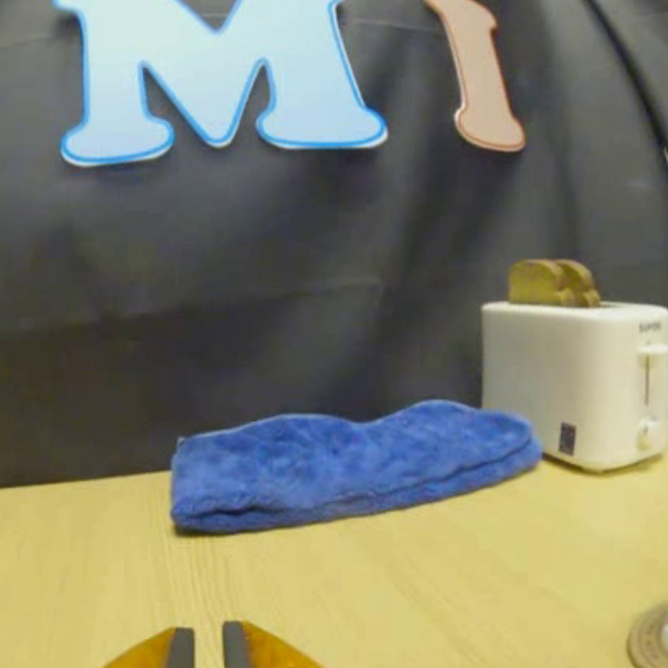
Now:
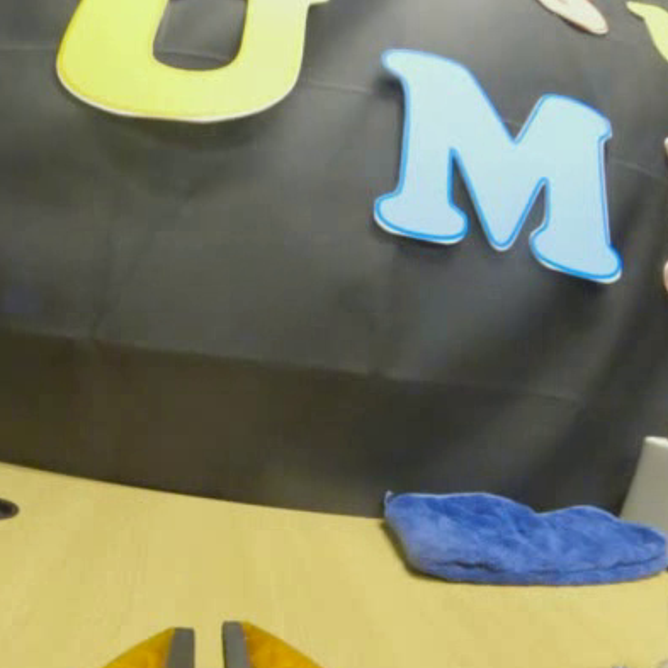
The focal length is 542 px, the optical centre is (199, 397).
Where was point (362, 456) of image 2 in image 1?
[130, 409]
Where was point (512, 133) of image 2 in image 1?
[215, 26]
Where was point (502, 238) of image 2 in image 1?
[219, 133]
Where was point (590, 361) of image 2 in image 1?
[381, 236]
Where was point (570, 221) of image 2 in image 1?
[305, 94]
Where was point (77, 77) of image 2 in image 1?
out of view
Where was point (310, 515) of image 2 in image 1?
[97, 484]
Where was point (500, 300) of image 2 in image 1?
[238, 198]
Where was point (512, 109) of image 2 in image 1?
[213, 3]
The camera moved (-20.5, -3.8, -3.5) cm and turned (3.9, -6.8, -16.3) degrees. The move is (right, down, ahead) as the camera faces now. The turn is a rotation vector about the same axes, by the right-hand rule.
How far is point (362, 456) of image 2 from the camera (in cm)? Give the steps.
Same point in image 1: (130, 409)
Lens distortion: too large to triangulate
Depth by eye: about 61.8 cm
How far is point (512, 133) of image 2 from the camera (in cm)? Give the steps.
Same point in image 1: (215, 26)
Lens distortion: too large to triangulate
Depth by eye: about 56.0 cm
